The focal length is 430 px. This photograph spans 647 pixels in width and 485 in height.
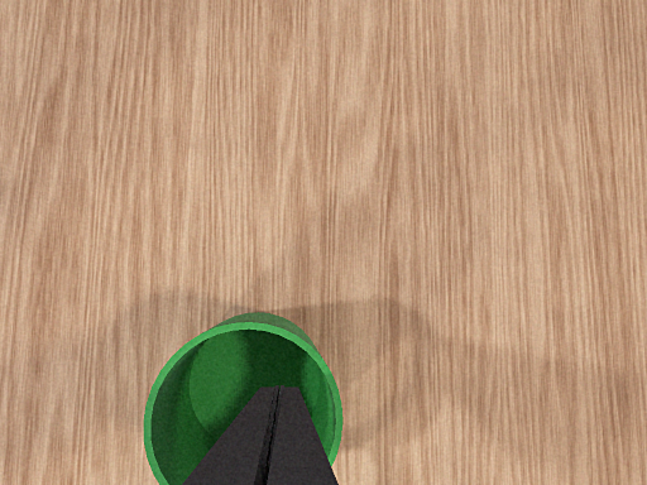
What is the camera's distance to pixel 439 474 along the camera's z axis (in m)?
0.265

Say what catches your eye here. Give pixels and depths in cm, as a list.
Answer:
- mug [229, 385]: 25.5 cm

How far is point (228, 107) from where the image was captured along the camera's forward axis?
27.7cm

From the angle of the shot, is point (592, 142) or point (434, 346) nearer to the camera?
point (434, 346)

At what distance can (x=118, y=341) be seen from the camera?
255 mm

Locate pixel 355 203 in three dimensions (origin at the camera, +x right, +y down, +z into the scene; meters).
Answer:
(0.021, -0.025, 0.278)

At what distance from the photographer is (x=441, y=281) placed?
279 millimetres

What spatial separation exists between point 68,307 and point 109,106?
0.407ft

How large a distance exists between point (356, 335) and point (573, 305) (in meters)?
0.145

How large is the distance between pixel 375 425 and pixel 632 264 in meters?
0.203

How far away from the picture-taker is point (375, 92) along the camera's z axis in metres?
0.288

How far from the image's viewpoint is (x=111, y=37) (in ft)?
0.899

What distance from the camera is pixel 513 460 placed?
0.889ft

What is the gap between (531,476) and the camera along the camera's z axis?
0.271m

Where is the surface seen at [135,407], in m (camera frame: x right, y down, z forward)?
(-0.109, 0.096, 0.252)

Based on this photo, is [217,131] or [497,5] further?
[497,5]

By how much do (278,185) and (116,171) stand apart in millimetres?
99
